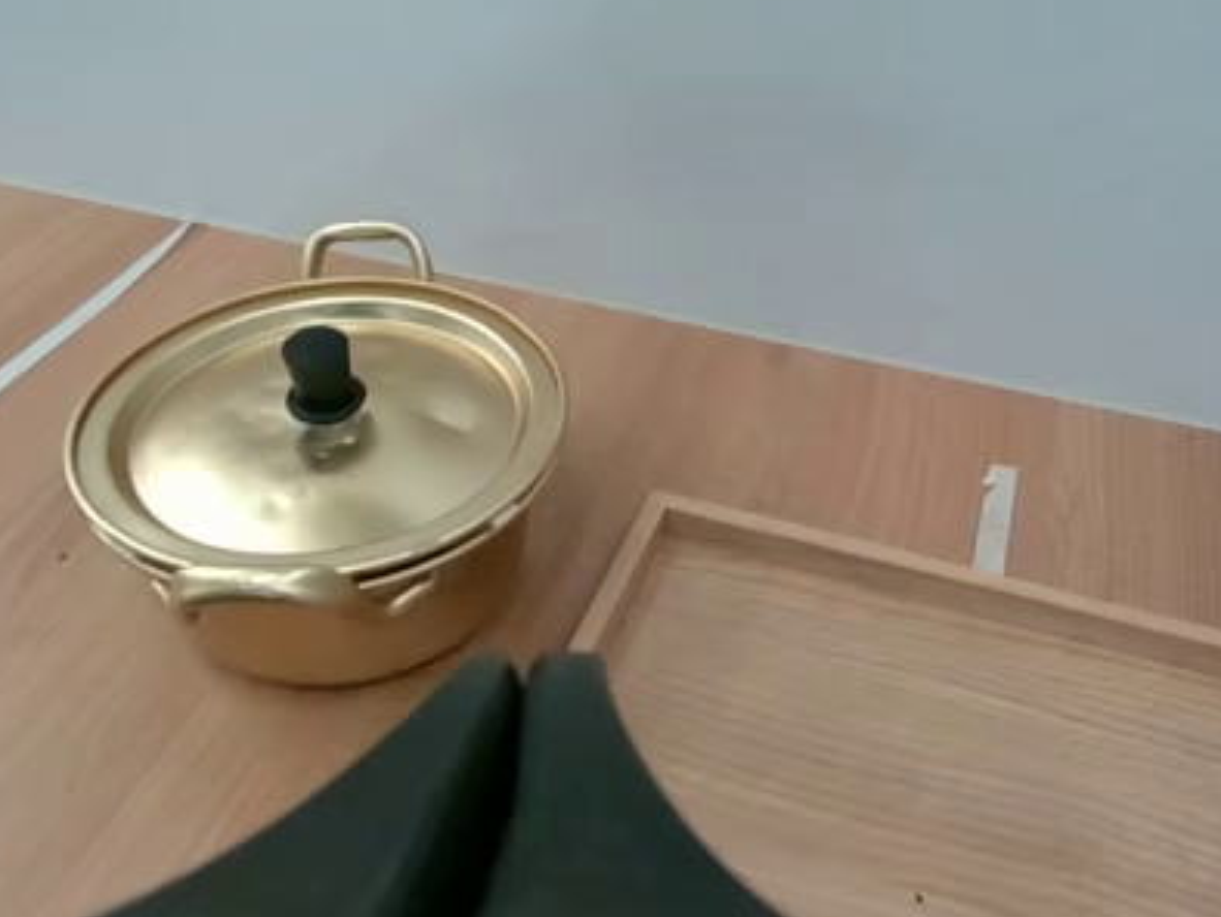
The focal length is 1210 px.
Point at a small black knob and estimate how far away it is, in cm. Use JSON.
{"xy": [320, 373], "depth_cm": 38.7}
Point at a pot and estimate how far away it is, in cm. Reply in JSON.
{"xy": [330, 618], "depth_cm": 36.4}
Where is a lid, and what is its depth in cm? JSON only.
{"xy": [199, 438], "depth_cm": 38.4}
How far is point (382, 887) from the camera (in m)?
0.069
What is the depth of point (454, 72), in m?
0.582
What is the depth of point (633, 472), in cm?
48.4
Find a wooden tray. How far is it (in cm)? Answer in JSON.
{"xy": [999, 763], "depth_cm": 37.2}
